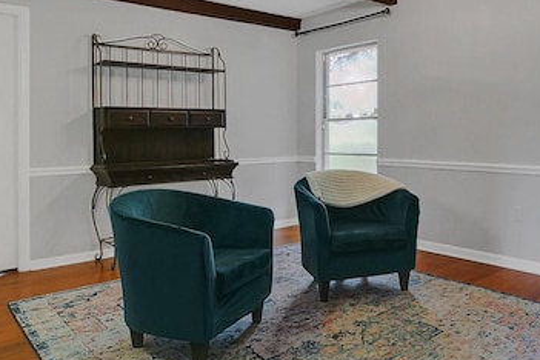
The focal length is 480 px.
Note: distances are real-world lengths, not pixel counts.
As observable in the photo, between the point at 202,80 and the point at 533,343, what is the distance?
393 centimetres

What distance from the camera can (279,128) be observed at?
5.77 metres

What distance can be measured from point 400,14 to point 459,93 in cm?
103

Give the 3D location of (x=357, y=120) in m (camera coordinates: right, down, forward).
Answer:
(0.98, -0.66, 5.16)

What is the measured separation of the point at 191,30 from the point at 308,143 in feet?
6.06

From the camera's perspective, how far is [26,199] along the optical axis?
14.1 ft

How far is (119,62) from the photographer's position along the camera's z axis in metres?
4.48

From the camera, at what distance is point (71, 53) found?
173 inches

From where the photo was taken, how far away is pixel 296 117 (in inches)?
232

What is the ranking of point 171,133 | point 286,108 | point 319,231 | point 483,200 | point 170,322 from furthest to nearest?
point 286,108 > point 171,133 > point 483,200 > point 319,231 > point 170,322

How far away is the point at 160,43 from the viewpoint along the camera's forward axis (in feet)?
15.9

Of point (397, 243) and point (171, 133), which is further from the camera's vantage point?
point (171, 133)

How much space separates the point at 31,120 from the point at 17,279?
4.16 feet

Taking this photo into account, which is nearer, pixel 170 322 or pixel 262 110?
pixel 170 322

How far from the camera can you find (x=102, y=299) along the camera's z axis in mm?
3523

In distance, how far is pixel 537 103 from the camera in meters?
3.40

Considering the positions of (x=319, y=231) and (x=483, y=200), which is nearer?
(x=319, y=231)

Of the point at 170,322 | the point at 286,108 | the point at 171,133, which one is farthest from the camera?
the point at 286,108

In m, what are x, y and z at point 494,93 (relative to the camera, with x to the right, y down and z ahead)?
(1.85, -0.72, 3.68)

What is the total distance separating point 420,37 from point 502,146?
51.0 inches

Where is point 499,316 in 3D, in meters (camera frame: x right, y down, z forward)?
(1.39, 0.82, 2.79)

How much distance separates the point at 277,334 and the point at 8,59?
3153 mm

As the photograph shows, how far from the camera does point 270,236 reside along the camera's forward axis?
2.96 meters
